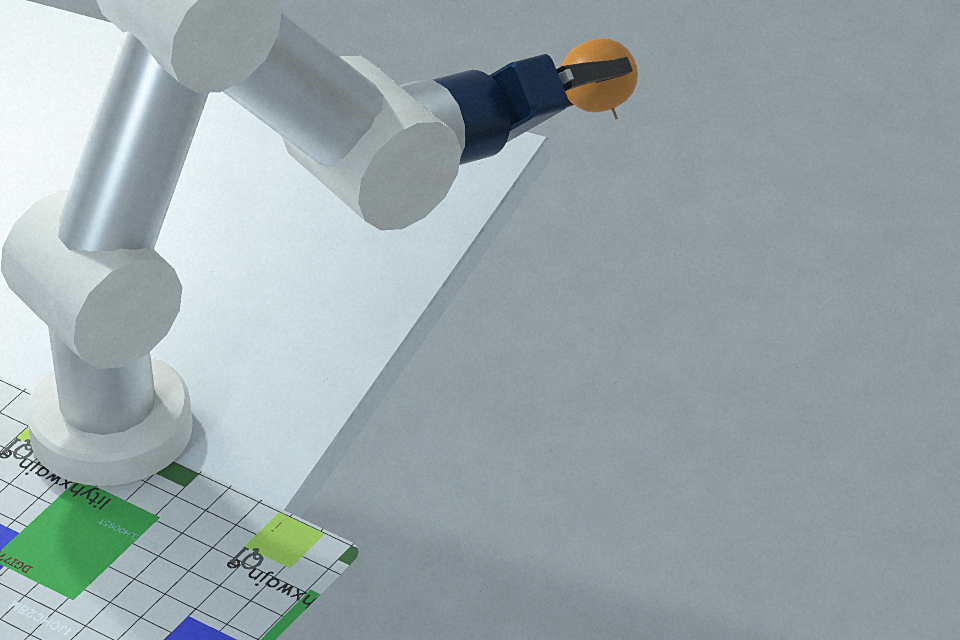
[request] What's the camera depth reading for the surface at (216, 117) in cm? Leave out the unit.
[reply] 402
[request] Depth to the surface at (775, 347), please. (Unit: cm) Leave out the unit.
[reply] 497
[request] Determine whether the surface at (93, 83) is located at a distance greater than 500 centimeters from the camera.
[reply] no
